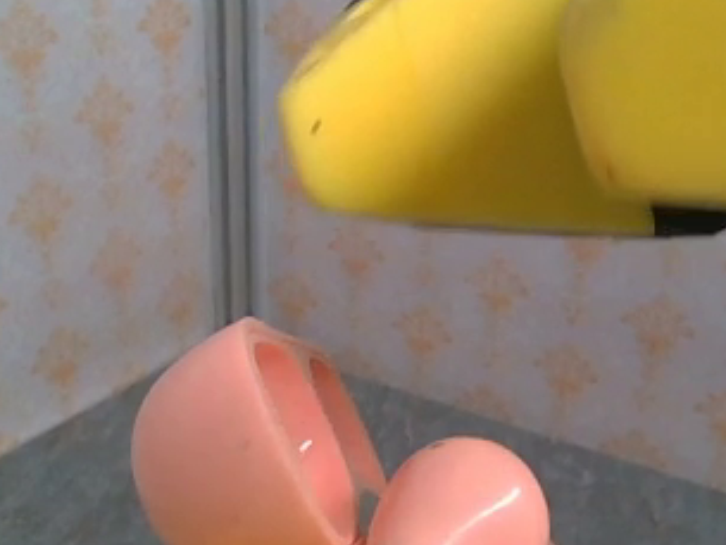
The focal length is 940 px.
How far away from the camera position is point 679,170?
0.218 feet

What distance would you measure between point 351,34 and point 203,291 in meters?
0.82

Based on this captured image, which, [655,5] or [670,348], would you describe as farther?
[670,348]

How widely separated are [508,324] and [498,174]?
0.69 metres

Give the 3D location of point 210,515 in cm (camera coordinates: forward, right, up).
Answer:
(6.7, -1.1, -1.7)

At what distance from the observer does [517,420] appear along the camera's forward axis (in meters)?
0.83

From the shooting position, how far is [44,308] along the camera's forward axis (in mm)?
757

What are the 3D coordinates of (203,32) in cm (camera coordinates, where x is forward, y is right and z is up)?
(84.6, -13.6, 20.7)

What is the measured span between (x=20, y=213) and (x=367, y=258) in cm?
29.8

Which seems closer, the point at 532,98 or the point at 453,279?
the point at 532,98

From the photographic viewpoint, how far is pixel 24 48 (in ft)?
2.28

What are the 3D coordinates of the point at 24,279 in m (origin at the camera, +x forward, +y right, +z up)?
(0.735, -0.255, -0.007)

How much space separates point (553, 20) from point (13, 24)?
0.62 m

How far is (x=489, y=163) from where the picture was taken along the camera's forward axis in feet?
0.42

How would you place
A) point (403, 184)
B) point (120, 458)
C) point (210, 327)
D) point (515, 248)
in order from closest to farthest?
point (403, 184)
point (120, 458)
point (515, 248)
point (210, 327)

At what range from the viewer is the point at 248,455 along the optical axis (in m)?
0.07

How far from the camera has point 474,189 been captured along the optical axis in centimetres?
12.8

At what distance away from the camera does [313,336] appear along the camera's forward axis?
0.93 m

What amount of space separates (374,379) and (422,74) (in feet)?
2.59

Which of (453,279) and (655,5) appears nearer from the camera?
(655,5)

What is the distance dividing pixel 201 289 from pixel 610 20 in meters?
0.87

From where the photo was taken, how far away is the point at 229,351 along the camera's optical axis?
0.07m

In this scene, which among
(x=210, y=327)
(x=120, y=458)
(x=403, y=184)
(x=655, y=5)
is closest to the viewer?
(x=655, y=5)
